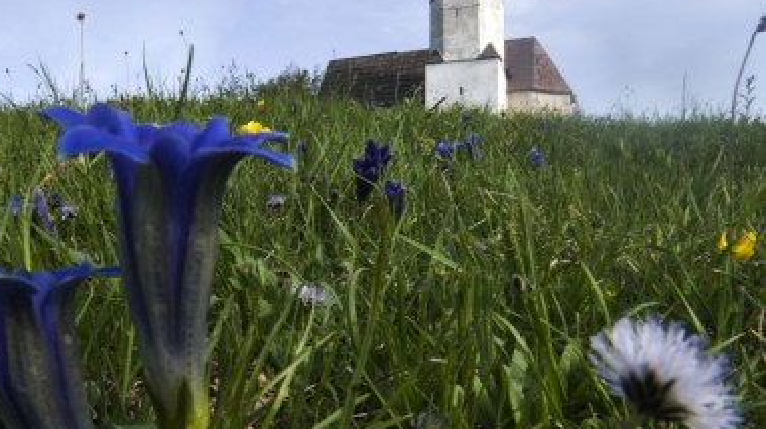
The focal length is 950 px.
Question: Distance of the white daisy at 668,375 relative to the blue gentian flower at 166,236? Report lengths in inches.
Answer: 3.0

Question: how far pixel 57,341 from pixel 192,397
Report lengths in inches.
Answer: 0.9

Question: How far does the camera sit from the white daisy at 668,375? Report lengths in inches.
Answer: 5.5

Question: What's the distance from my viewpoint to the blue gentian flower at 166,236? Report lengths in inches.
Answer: 5.6

